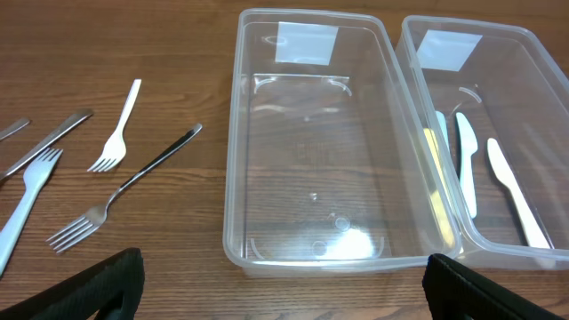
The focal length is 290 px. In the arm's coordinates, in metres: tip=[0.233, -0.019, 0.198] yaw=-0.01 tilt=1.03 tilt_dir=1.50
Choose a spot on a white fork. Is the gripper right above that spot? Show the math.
White fork: pixel (113, 155)
Where the gripper would land: (262, 315)
Error right in the picture ≈ -0.187 m
Error up in the picture ≈ 0.167 m
Picture right, in the arm's axes = (cos(yaw), sin(yaw)) = (cos(-0.01), sin(-0.01)) = (1.000, -0.010)
Picture up, in the arm's axes = (-sin(yaw), cos(yaw)) = (0.010, 1.000)
Move = error right · picture right + error up · picture up = -0.187 · (1.000, -0.010) + 0.167 · (0.010, 1.000) = (-0.185, 0.169) m
Goal = tip + move = (0.233, -0.019) + (-0.185, 0.169) = (0.048, 0.150) m
Length of the move = √((-0.185)² + 0.169²) = 0.251 m
Lined up (within 0.02 m)? 0.251 ≥ 0.02, so no
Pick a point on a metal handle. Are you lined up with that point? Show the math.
Metal handle: pixel (84, 114)
Where the gripper would land: (262, 315)
Error right in the picture ≈ -0.242 m
Error up in the picture ≈ 0.228 m
Picture right, in the arm's axes = (cos(yaw), sin(yaw)) = (cos(-0.01), sin(-0.01)) = (1.000, -0.010)
Picture up, in the arm's axes = (-sin(yaw), cos(yaw)) = (0.010, 1.000)
Move = error right · picture right + error up · picture up = -0.242 · (1.000, -0.010) + 0.228 · (0.010, 1.000) = (-0.240, 0.230) m
Goal = tip + move = (0.233, -0.019) + (-0.240, 0.230) = (-0.007, 0.211) m
Length of the move = √((-0.240)² + 0.230²) = 0.332 m
Lined up (within 0.02 m)? 0.332 ≥ 0.02, so no
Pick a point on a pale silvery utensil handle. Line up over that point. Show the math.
Pale silvery utensil handle: pixel (19, 217)
Where the gripper would land: (262, 315)
Error right in the picture ≈ -0.254 m
Error up in the picture ≈ 0.085 m
Picture right, in the arm's axes = (cos(yaw), sin(yaw)) = (cos(-0.01), sin(-0.01)) = (1.000, -0.010)
Picture up, in the arm's axes = (-sin(yaw), cos(yaw)) = (0.010, 1.000)
Move = error right · picture right + error up · picture up = -0.254 · (1.000, -0.010) + 0.085 · (0.010, 1.000) = (-0.253, 0.088) m
Goal = tip + move = (0.233, -0.019) + (-0.253, 0.088) = (-0.020, 0.069) m
Length of the move = √((-0.253)² + 0.088²) = 0.268 m
Lined up before the move (within 0.02 m)? 0.268 ≥ 0.02, so no
